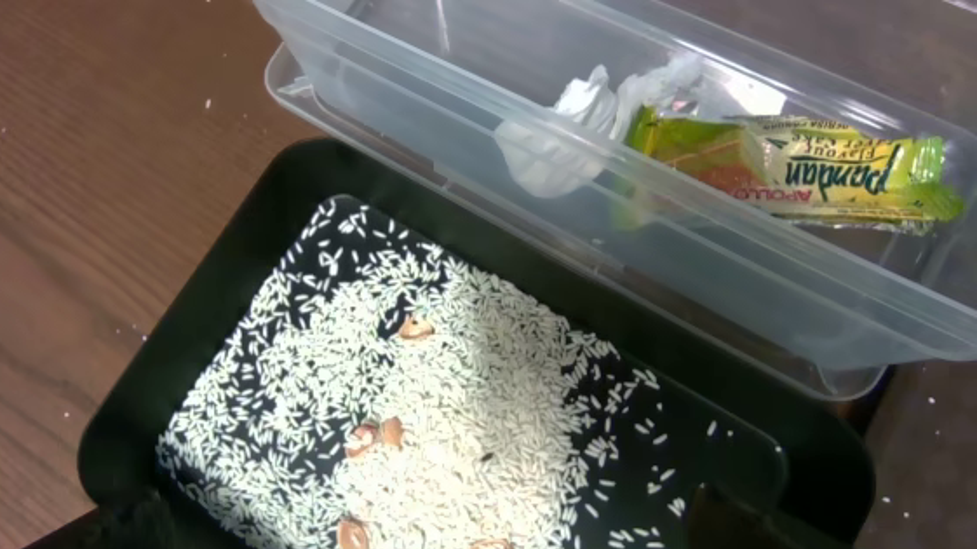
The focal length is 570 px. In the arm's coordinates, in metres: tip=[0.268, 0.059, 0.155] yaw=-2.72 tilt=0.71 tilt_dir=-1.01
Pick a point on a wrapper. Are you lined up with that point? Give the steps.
Wrapper: at (786, 166)
Spot straight below the gripper: (462, 480)
Offset right in the picture ≈ 0.145 m
Offset up in the picture ≈ 0.137 m
Picture right, in the arm's axes = (cos(yaw), sin(yaw)) = (cos(-2.72), sin(-2.72)) = (-0.912, -0.409)
Picture up, in the arm's axes = (-sin(yaw), cos(yaw)) = (0.409, -0.912)
Move = offset right · picture right + offset up · picture up = 0.145 · (-0.912, -0.409) + 0.137 · (0.409, -0.912) = (-0.076, -0.184) m
Target = tip + move = (0.268, 0.059) + (-0.076, -0.184) = (0.192, -0.125) m
Distance to move = √((-0.076)² + (-0.184)²) = 0.199 m
Lined up (within 0.02 m)? 0.199 ≥ 0.02, so no
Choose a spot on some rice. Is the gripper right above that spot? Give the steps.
Rice: at (437, 399)
Spot straight below the gripper: (462, 480)
Offset right in the picture ≈ -0.011 m
Offset up in the picture ≈ 0.036 m
Picture right, in the arm's axes = (cos(yaw), sin(yaw)) = (cos(-2.72), sin(-2.72)) = (-0.912, -0.409)
Picture up, in the arm's axes = (-sin(yaw), cos(yaw)) = (0.409, -0.912)
Move = offset right · picture right + offset up · picture up = -0.011 · (-0.912, -0.409) + 0.036 · (0.409, -0.912) = (0.025, -0.028) m
Target = tip + move = (0.268, 0.059) + (0.025, -0.028) = (0.293, 0.031) m
Distance to move = √(0.025² + (-0.028)²) = 0.038 m
Lined up (within 0.02 m)? 0.038 ≥ 0.02, so no
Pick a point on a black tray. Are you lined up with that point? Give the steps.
Black tray: at (141, 419)
Spot straight below the gripper: (462, 480)
Offset right in the picture ≈ -0.148 m
Offset up in the picture ≈ 0.025 m
Picture right, in the arm's axes = (cos(yaw), sin(yaw)) = (cos(-2.72), sin(-2.72)) = (-0.912, -0.409)
Picture up, in the arm's axes = (-sin(yaw), cos(yaw)) = (0.409, -0.912)
Move = offset right · picture right + offset up · picture up = -0.148 · (-0.912, -0.409) + 0.025 · (0.409, -0.912) = (0.145, 0.038) m
Target = tip + move = (0.268, 0.059) + (0.145, 0.038) = (0.413, 0.097) m
Distance to move = √(0.145² + 0.038²) = 0.150 m
Lined up (within 0.02 m)? 0.150 ≥ 0.02, so no
